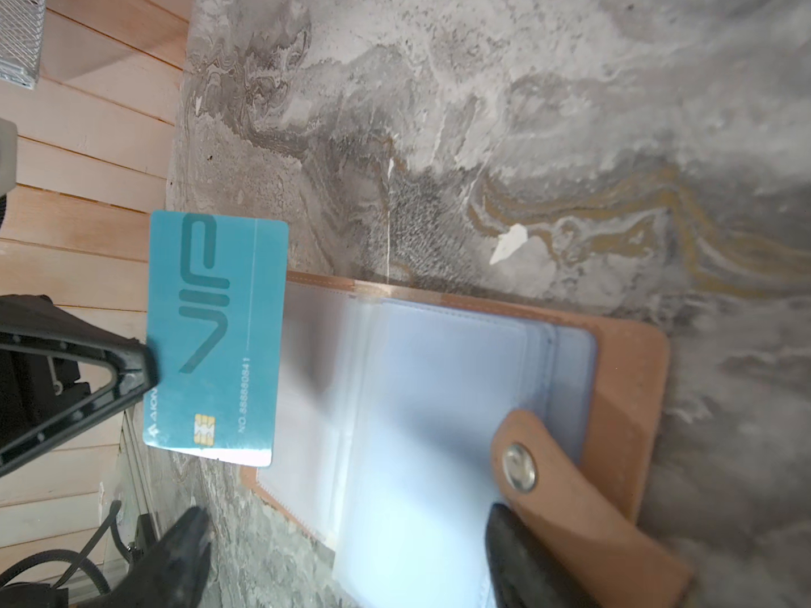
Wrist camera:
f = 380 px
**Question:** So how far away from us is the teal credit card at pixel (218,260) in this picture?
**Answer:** 12.7 centimetres

